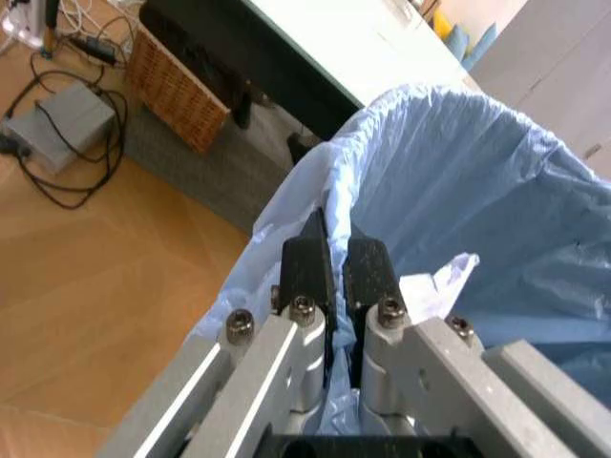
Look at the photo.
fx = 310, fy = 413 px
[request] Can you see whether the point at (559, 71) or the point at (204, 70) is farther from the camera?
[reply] the point at (559, 71)
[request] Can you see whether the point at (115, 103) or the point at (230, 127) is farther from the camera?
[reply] the point at (230, 127)
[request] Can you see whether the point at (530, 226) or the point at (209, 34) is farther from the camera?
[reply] the point at (209, 34)
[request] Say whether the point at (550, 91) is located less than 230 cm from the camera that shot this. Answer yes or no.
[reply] yes
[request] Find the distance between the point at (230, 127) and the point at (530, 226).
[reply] 115.6 cm
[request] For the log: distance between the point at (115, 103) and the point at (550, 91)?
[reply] 178.6 cm
